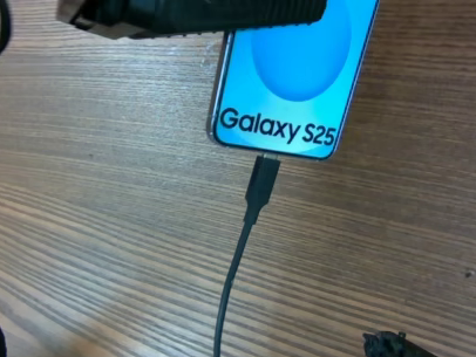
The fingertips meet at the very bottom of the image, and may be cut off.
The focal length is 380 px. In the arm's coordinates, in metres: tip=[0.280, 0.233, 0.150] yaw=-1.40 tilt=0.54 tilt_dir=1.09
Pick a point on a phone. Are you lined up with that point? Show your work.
Phone: at (266, 54)
Spot straight below the gripper: (300, 240)
Offset right in the picture ≈ -0.002 m
Offset up in the picture ≈ 0.092 m
Picture right, in the arm's axes = (cos(yaw), sin(yaw)) = (cos(-1.40), sin(-1.40)) = (0.170, -0.985)
Picture up, in the arm's axes = (-sin(yaw), cos(yaw)) = (0.985, 0.170)
Move = offset right × picture right + offset up × picture up = -0.002 × (0.170, -0.985) + 0.092 × (0.985, 0.170) = (0.090, 0.018) m
New position = tip + move = (0.280, 0.233) + (0.090, 0.018) = (0.370, 0.251) m
Length of the move = √(0.090² + 0.018²) = 0.092 m
Lined up (within 0.02 m)? 0.092 ≥ 0.02, so no
